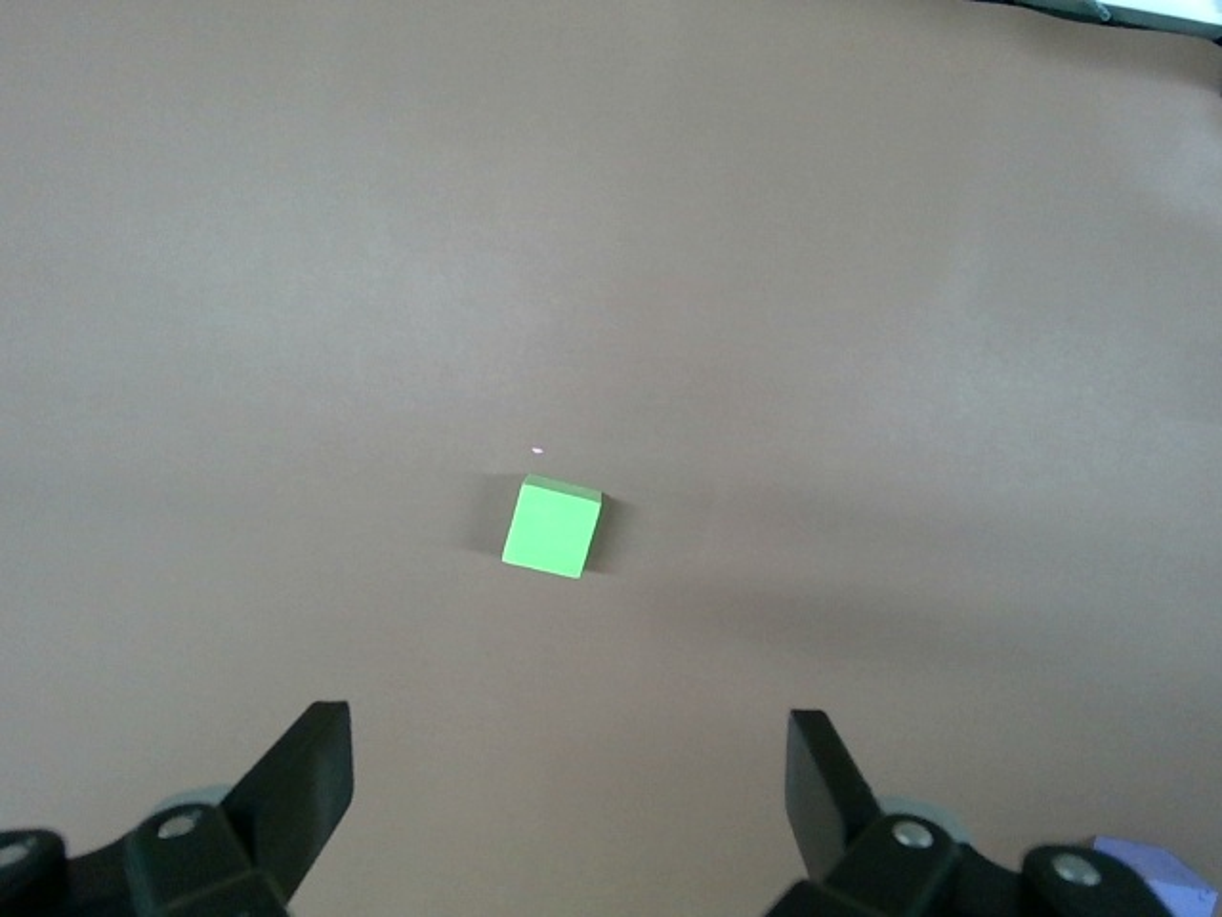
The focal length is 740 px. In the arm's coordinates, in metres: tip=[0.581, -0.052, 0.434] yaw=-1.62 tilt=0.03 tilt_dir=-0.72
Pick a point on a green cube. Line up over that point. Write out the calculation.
Green cube: at (554, 528)
Spot straight below the gripper: (595, 514)
Gap right in the picture ≈ -0.031 m
Gap up in the picture ≈ -0.010 m
Picture right, in the arm's axes = (cos(yaw), sin(yaw)) = (cos(-1.62), sin(-1.62)) = (-0.049, -0.999)
Picture up, in the arm's axes = (-sin(yaw), cos(yaw)) = (0.999, -0.049)
Move = gap right × picture right + gap up × picture up = -0.031 × (-0.049, -0.999) + (-0.010) × (0.999, -0.049) = (-0.008, 0.031) m
Goal = tip + move = (0.581, -0.052) + (-0.008, 0.031) = (0.573, -0.021) m
Distance to move = √((-0.008)² + 0.031²) = 0.032 m
Lined up before moving (within 0.02 m)? 0.032 ≥ 0.02, so no
